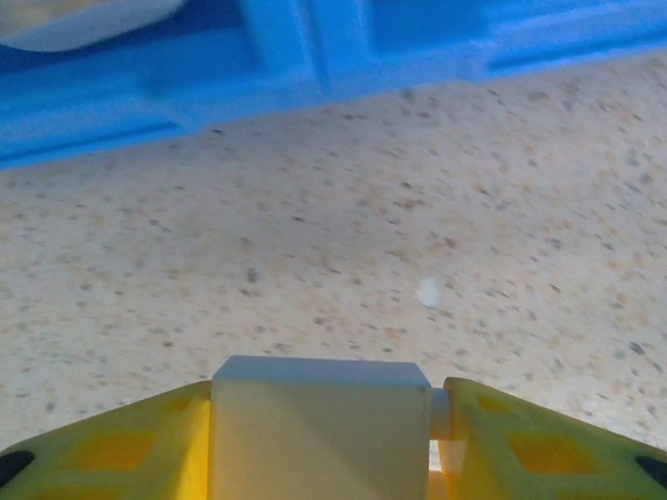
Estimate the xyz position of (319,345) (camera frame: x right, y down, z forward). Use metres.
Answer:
(-0.005, 0.034, 0.168)

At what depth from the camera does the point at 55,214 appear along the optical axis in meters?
0.172

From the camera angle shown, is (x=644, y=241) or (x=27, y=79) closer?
(x=27, y=79)

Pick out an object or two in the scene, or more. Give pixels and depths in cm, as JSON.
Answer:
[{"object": "cream brick", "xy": [318, 423], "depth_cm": 7.8}, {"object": "blue tray", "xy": [336, 48], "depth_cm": 10.1}]

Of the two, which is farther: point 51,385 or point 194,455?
point 51,385

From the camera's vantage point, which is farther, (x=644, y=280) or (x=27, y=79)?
(x=644, y=280)

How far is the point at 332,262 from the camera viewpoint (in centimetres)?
16.6

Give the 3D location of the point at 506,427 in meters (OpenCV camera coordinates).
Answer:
(0.026, 0.027, 0.071)

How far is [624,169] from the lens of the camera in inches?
6.20

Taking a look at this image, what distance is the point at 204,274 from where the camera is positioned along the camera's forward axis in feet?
0.556

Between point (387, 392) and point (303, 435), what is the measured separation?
0.016m

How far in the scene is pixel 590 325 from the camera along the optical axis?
0.528 ft

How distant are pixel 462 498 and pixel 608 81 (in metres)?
0.144

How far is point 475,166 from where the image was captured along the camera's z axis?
16.1 cm

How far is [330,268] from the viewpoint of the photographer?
0.166 metres

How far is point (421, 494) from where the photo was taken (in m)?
0.080

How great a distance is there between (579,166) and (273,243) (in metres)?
0.109

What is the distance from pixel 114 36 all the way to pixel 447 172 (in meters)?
0.128
